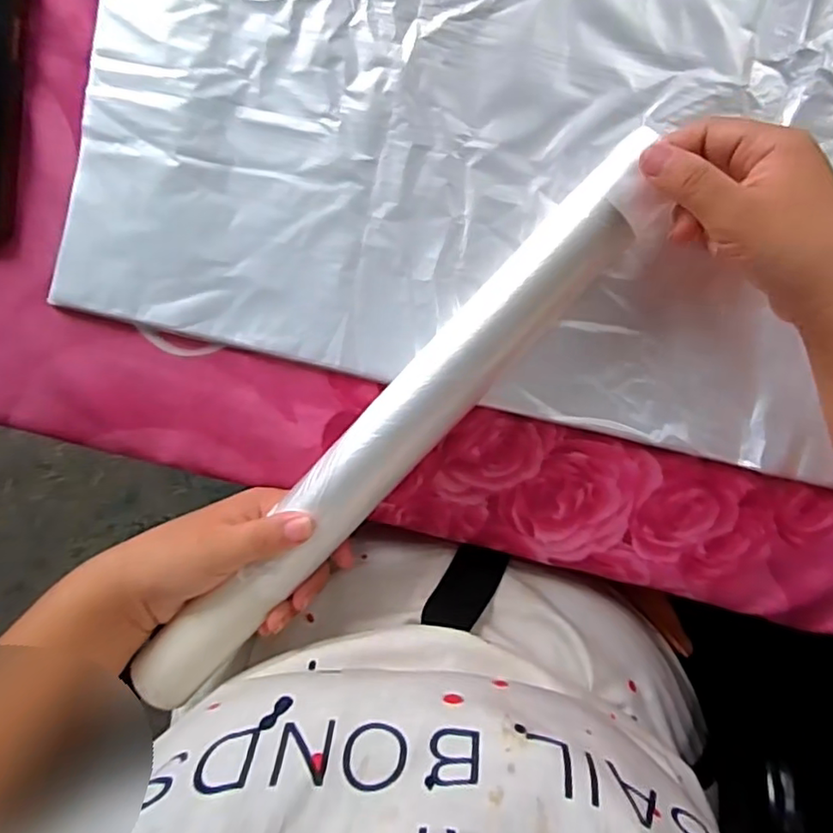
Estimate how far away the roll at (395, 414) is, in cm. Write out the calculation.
Opposite edges: (641, 176), (139, 693)
Real size ~ 38.3 cm
Apparent size = sqrt((641 - 139)**2 + (693 - 176)**2) = 721 px
Focal length ~ 600 px
Distance = focal length * real size / apparent size = 600 * 38.3 / 721 = 31.9 cm
